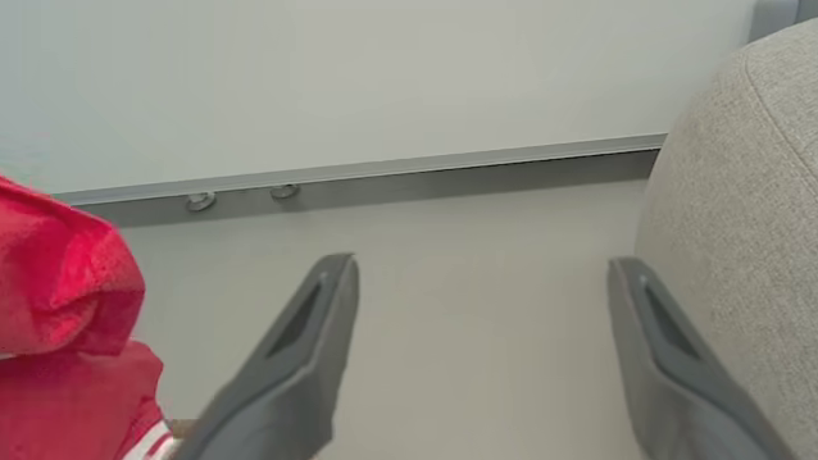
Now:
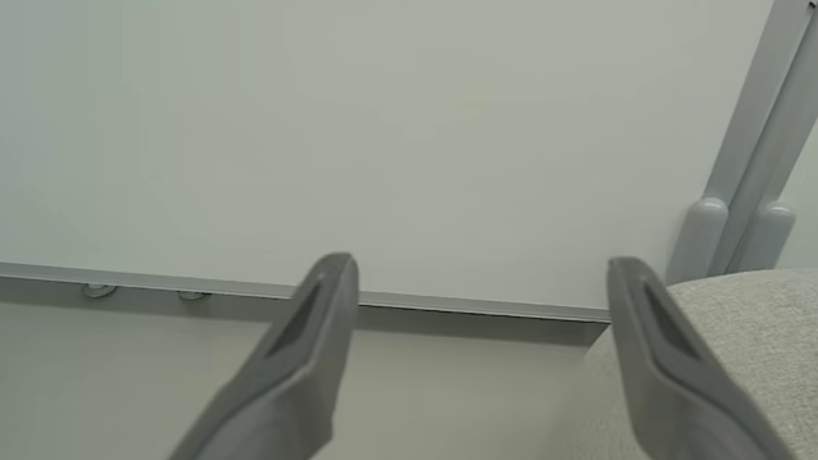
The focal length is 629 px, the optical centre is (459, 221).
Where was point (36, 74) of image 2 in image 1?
out of view
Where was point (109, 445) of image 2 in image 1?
[240, 328]
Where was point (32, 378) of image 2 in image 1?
[160, 286]
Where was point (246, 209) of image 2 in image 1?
[316, 92]
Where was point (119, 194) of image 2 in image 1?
[197, 100]
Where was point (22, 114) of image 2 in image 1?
[94, 38]
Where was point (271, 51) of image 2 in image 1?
out of view
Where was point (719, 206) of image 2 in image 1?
out of view
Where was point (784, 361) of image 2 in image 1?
out of view
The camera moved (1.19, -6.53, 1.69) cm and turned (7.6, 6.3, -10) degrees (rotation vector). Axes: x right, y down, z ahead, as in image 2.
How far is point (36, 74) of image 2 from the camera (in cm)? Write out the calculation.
Match in image 1: out of view, so can't triangulate
Depth ≈ 54.3 cm
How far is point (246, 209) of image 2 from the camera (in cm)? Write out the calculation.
Match in image 1: (316, 92)
Lens distortion: small
Without the rotation = (316, 92) rotated by (-7.6, -6.3, 10) degrees = (263, 145)
Shift in y = 145 − 209 = -64 px
Pixels from centre = 145 − 221 = -76 px
Depth = (focal length × move down − pixels from centre × move ahead) / shift = (629 × (-6.53) − (-76) × 1.69) / (-64) = (-4107.37 − (-128.44)) / (-64) = -3978.93 / (-64) = 62.2 cm
